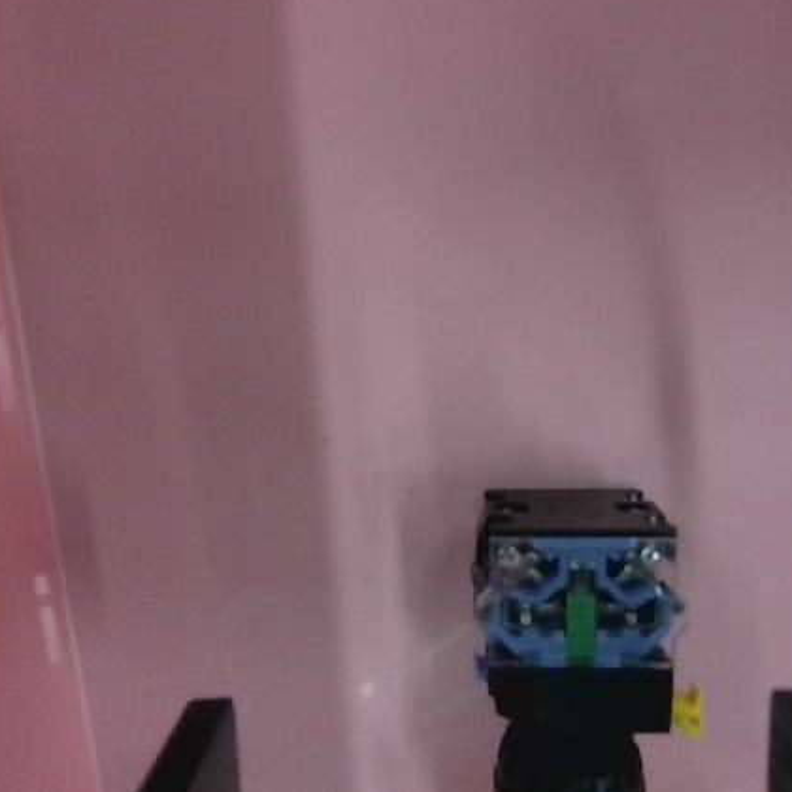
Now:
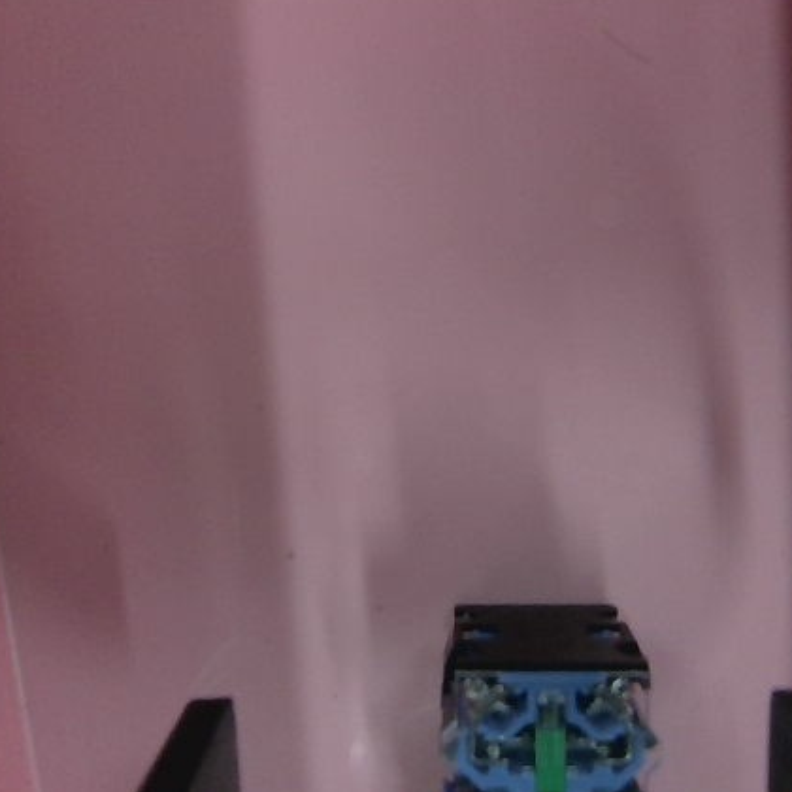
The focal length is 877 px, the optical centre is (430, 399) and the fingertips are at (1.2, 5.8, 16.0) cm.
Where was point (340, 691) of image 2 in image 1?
[373, 571]
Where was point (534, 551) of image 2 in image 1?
[560, 437]
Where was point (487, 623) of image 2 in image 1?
[516, 502]
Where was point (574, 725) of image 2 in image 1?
[604, 590]
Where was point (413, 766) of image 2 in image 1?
[445, 648]
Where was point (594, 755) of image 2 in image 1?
[623, 620]
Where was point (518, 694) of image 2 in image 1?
[550, 560]
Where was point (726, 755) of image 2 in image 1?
[747, 634]
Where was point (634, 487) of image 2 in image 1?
[659, 373]
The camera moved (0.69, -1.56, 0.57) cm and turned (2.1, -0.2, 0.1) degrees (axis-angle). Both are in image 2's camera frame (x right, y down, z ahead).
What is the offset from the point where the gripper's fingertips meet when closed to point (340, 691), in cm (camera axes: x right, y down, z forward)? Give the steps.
Same point in image 1: (373, 571)
Lens distortion: small
Corrected for the turn = (373, 571) rotated by (-2.1, 0.2, -0.1) degrees = (376, 605)
Shift in y = 605 − 691 = -86 px
Pixels from centre = 605 − 399 = 206 px
Depth = (focal length × move down − pixels from centre × move ahead) ÷ shift = (877 × (-1.56) − 206 × 0.57) ÷ (-86) = (-1368.12 − 117.42) ÷ (-86) = -1485.54 ÷ (-86) = 17.3 cm
Right of the camera = (x − centre x) × depth ÷ focal length = (340 − 430) × 17.3 ÷ 877 = -1.8 cm
Down from the camera = (y − centre y) × depth ÷ focal length = (691 − 399) × 17.3 ÷ 877 = 5.8 cm
Offset = (right, down, depth) − fingertips = (-1.8, 5.8, 17.3) − (1.2, 5.8, 16.0) = (-3.0, 0.0, 1.3) cm
Is that point where the fingertips would close? maybe
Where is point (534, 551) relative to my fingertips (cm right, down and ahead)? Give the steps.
Same point in image 1: (560, 437)
Lens distortion: small
Corrected for the turn = (560, 437) rotated by (-2.1, 0.2, -0.1) degrees = (564, 469)
Shift in y = 469 − 551 = -82 px
Pixels from centre = 469 − 399 = 70 px
Depth = (focal length × move down − pixels from centre × move ahead) ÷ shift = (877 × (-1.56) − 70 × 0.57) ÷ (-82) = (-1368.12 − 39.9) ÷ (-82) = -1408.02 ÷ (-82) = 17.2 cm
Right of the camera = (x − centre x) × depth ÷ focal length = (534 − 430) × 17.2 ÷ 877 = 2.0 cm
Down from the camera = (y − centre y) × depth ÷ focal length = (551 − 399) × 17.2 ÷ 877 = 3.0 cm
Offset = (right, down, depth) − fingertips = (2.0, 3.0, 17.2) − (1.2, 5.8, 16.0) = (0.8, -2.8, 1.2) cm
Is that point where the fingertips would close? no
